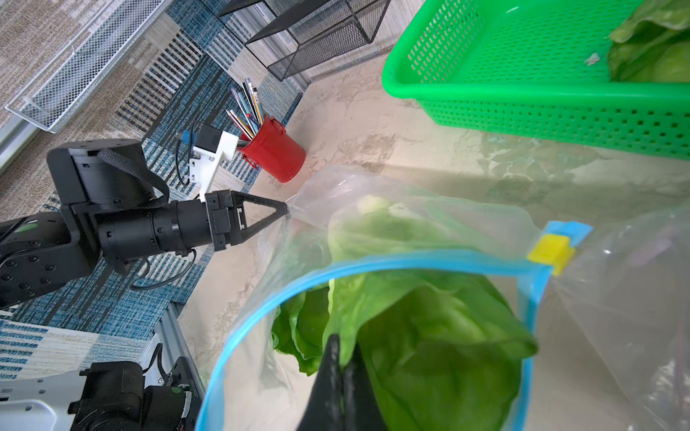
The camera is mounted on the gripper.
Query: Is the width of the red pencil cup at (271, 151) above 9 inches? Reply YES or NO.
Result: NO
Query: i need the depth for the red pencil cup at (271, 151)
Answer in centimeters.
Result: 50.0
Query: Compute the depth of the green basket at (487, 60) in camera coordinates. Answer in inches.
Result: 13.5
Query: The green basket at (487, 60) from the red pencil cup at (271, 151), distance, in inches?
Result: 15.5
